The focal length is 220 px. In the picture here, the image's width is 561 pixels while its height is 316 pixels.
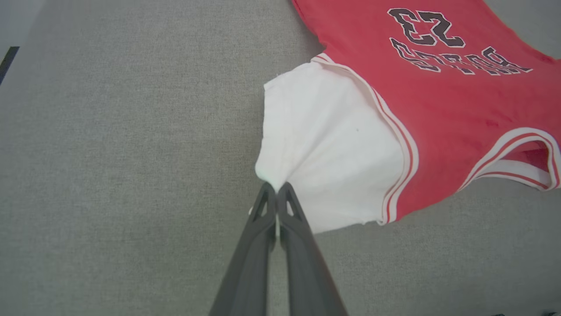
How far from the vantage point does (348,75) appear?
0.566ft

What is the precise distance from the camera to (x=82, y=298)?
16.3cm

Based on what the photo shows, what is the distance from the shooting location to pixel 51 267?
0.544 feet

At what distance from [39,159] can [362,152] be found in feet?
0.946

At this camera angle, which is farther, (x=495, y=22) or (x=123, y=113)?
(x=495, y=22)

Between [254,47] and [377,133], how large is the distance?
170 mm

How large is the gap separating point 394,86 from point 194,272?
0.230 metres

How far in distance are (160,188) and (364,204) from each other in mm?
169

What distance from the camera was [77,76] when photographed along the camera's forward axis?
225mm

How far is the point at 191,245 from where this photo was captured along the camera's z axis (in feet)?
0.582

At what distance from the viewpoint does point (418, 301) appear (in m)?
0.180

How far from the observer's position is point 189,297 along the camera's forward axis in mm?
169

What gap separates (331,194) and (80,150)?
229mm

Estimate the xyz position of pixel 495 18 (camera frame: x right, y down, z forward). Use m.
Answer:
(0.301, -0.185, 0.279)

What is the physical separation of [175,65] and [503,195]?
36.0 cm

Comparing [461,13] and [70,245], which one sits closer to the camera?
[70,245]

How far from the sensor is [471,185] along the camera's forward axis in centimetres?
20.2

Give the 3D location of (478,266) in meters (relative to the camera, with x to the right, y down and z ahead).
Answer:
(0.185, 0.107, 0.189)

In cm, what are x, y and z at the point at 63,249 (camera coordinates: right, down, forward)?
(-18.1, 8.3, 16.9)

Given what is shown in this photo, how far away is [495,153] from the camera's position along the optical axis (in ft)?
0.556
